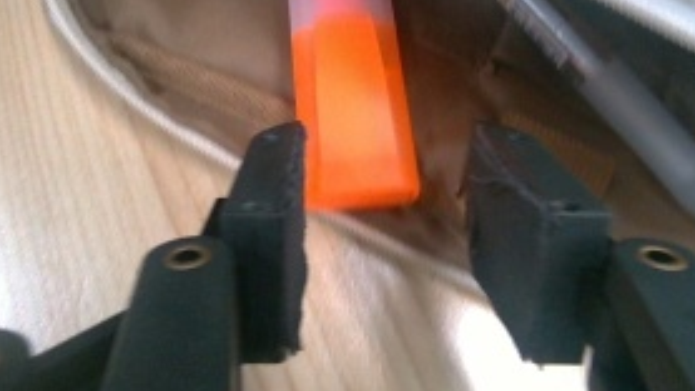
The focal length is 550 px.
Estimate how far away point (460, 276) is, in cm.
12.5
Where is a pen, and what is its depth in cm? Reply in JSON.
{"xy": [678, 161], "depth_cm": 12.1}
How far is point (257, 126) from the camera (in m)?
0.13
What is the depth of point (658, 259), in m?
0.06
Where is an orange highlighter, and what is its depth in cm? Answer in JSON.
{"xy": [362, 171], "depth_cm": 9.6}
